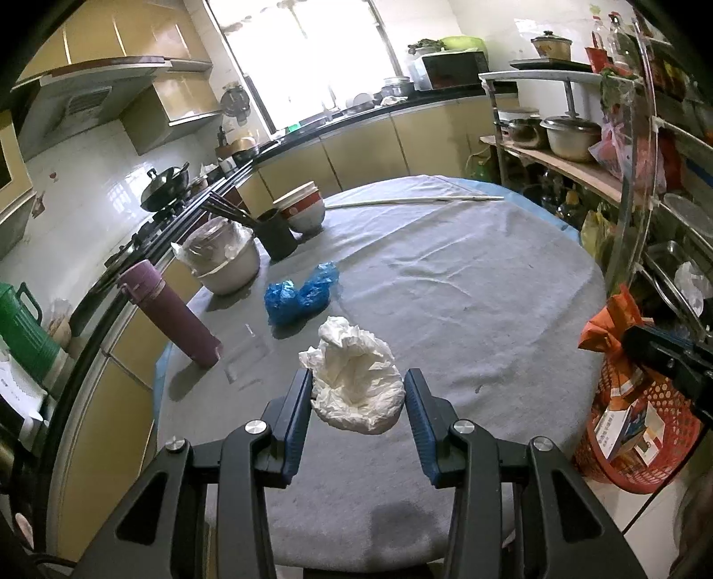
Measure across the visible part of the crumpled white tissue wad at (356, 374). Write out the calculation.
Real size ≈ 4.2 cm
Endpoints: (324, 421), (381, 339)
Apparent size = √((381 − 324)² + (421 − 339)²) = 100 px
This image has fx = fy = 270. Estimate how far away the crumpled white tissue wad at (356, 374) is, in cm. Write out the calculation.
Distance = focal length × real size / apparent size = 270 × 4.2 / 100 = 11.3 cm
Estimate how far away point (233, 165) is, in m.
1.547
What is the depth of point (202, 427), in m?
0.335
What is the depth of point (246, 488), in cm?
5.2
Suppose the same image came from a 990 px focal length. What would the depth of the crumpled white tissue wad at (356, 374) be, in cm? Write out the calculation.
Distance = focal length × real size / apparent size = 990 × 4.2 / 100 = 41.6 cm
